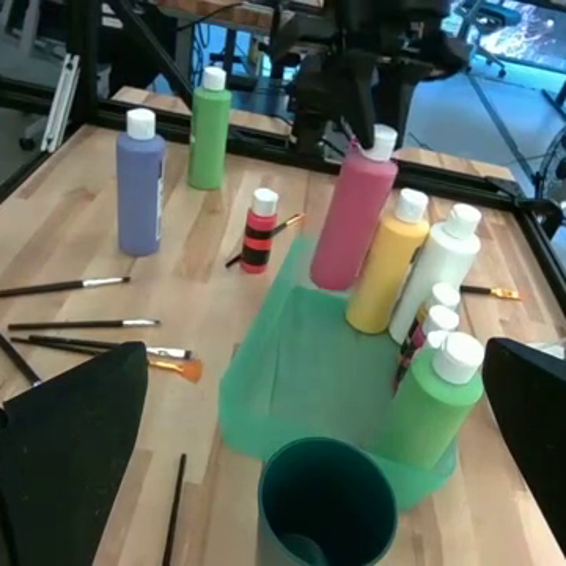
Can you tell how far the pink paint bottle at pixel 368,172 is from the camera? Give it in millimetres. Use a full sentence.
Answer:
The pink paint bottle at pixel 368,172 sits 441 millimetres from the camera.
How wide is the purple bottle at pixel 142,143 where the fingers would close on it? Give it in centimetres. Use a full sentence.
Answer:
The purple bottle at pixel 142,143 is approximately 4.5 centimetres in width.
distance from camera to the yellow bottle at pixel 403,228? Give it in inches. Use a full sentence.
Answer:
In camera coordinates, the yellow bottle at pixel 403,228 has a depth of 18.7 inches.
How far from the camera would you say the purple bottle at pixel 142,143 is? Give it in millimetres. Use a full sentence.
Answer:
The purple bottle at pixel 142,143 has a depth from the camera of 513 millimetres.
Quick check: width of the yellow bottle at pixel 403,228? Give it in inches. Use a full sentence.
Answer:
The yellow bottle at pixel 403,228 is roughly 1.5 inches across.
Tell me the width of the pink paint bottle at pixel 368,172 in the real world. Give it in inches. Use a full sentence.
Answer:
The pink paint bottle at pixel 368,172 is approximately 1.8 inches in width.
